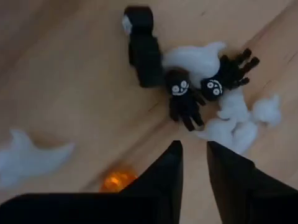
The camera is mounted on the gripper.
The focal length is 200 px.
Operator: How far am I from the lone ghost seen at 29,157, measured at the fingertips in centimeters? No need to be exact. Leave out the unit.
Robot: 8
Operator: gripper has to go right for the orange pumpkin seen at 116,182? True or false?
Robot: false
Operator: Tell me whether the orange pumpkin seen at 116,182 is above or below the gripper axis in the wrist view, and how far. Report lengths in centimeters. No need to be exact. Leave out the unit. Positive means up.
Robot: -2
